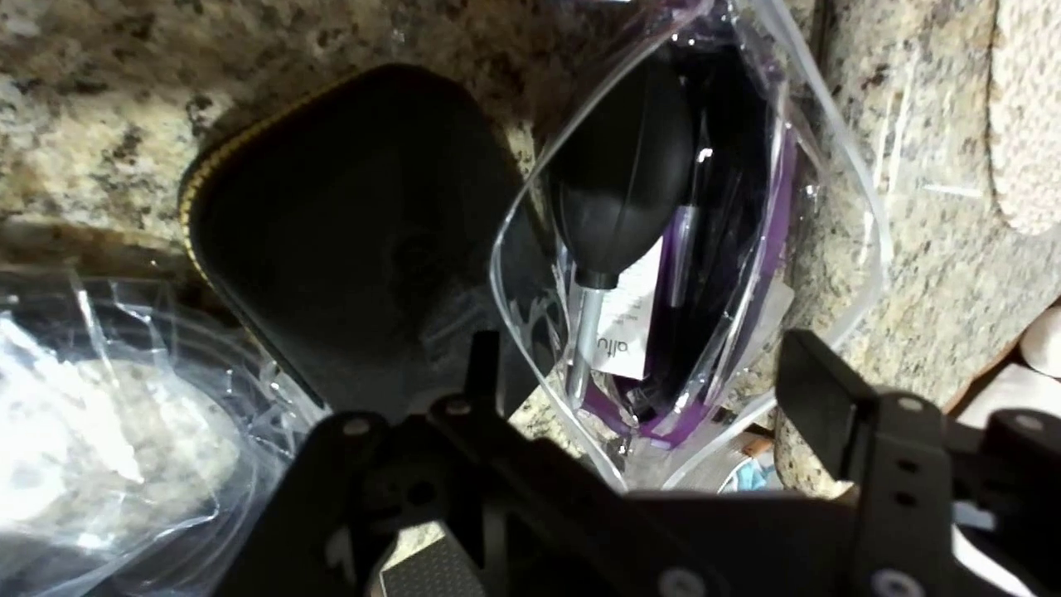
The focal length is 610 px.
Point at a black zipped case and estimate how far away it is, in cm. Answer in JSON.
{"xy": [356, 224], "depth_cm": 17.9}
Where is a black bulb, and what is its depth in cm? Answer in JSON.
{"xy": [627, 175], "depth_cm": 21.7}
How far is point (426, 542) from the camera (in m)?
0.306
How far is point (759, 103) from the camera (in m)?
0.229
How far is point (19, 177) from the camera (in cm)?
17.3
